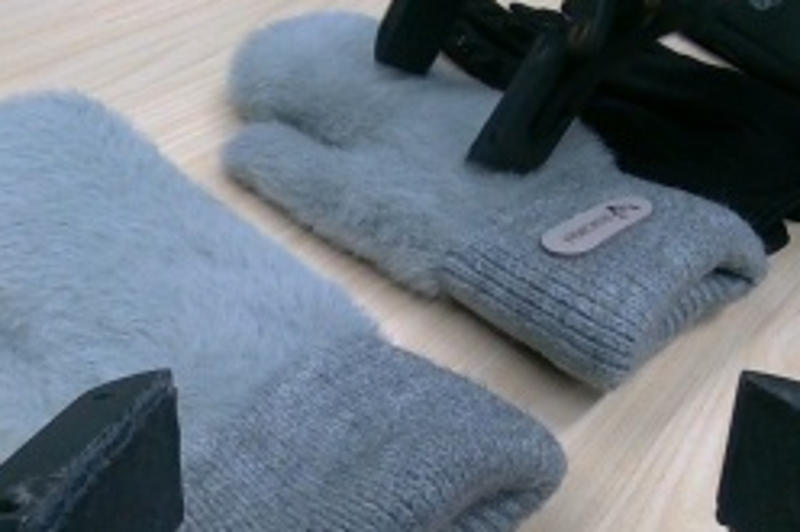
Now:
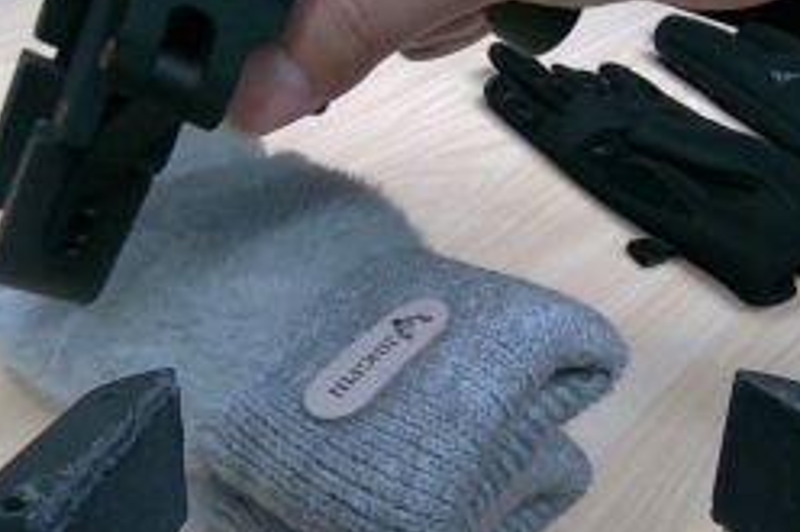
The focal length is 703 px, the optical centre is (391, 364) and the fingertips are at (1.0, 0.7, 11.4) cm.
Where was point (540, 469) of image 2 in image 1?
[500, 458]
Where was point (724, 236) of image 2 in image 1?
[706, 183]
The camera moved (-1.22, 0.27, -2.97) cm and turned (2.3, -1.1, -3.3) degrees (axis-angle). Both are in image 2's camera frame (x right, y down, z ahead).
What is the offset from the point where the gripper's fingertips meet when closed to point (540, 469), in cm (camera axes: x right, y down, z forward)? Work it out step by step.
In image 1: (500, 458)
Lens distortion: small
Without the rotation = (500, 458) rotated by (-2.3, 1.1, 3.3) degrees = (508, 494)
Disparity in x = 508 - 540 = -32 px
Pixels from centre = 508 - 391 = 117 px
Depth = (focal length * move right - pixels from centre * move ahead) / disparity = (703 * (-1.22) - 117 * (-2.97)) / (-32) = (-857.66 - (-347.49)) / (-32) = -510.17 / (-32) = 15.9 cm
Right of the camera = (x - centre x) * depth / focal length = (540 - 391) * 15.9 / 703 = 3.4 cm
Down from the camera = (y - centre y) * depth / focal length = (469 - 364) * 15.9 / 703 = 2.4 cm
From the fingertips = (right, down, depth) - fingertips = (3.4, 2.4, 15.9) - (1.0, 0.7, 11.4) = (2.4, 1.7, 4.5) cm
Between the fingers? no
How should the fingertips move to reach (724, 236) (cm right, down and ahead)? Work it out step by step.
In image 1: (706, 183)
Lens distortion: small
Without the rotation = (706, 183) rotated by (-2.3, 1.1, 3.3) degrees = (729, 230)
Disparity in y = 230 - 236 = -6 px, too small to triangulate
Estimated depth ~ 27.8 cm
Right of the camera = (x - centre x) * depth / focal length = (724 - 391) * 27.8 / 703 = 13.2 cm
Down from the camera = (y - centre y) * depth / focal length = (236 - 364) * 27.8 / 703 = -5.1 cm
From the fingertips = (right, down, depth) - fingertips = (13.2, -5.1, 27.8) - (1.0, 0.7, 11.4) = (12.2, -5.8, 16.4) cm
Between the fingers? no
